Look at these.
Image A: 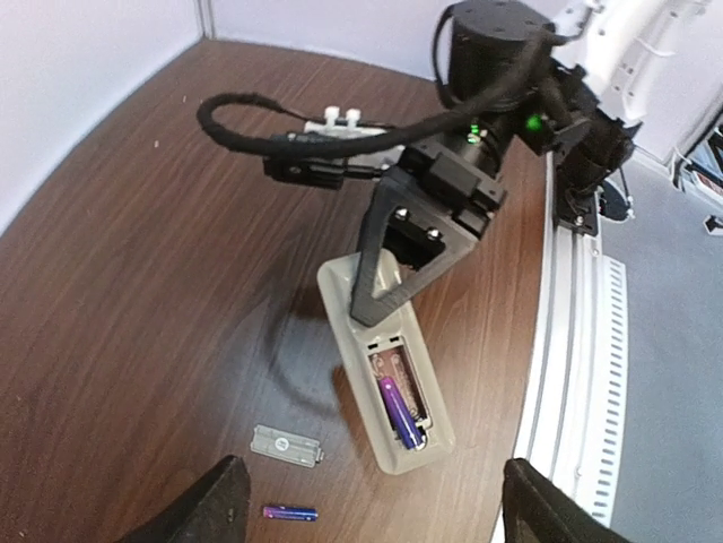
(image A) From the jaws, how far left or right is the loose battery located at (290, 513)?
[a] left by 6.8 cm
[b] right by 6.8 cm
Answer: [a]
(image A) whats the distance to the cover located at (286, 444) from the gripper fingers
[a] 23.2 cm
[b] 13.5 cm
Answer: [a]
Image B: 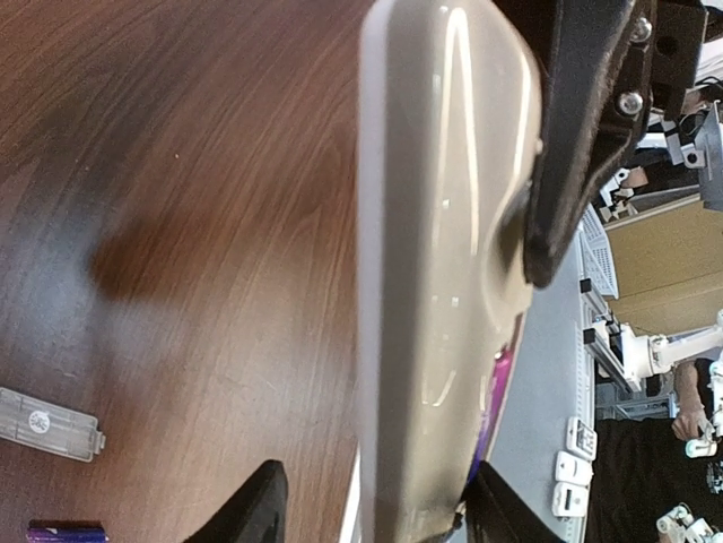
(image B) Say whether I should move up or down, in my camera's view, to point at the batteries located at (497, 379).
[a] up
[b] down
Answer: [a]
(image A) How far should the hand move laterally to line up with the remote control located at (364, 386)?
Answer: left by 0.6 cm
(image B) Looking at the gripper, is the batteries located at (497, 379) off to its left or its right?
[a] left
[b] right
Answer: [b]
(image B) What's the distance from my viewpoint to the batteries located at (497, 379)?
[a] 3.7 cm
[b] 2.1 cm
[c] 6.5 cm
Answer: [c]
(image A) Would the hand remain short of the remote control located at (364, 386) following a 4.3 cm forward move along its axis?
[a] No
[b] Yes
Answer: [b]
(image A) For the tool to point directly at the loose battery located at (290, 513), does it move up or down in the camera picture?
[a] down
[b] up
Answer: [a]
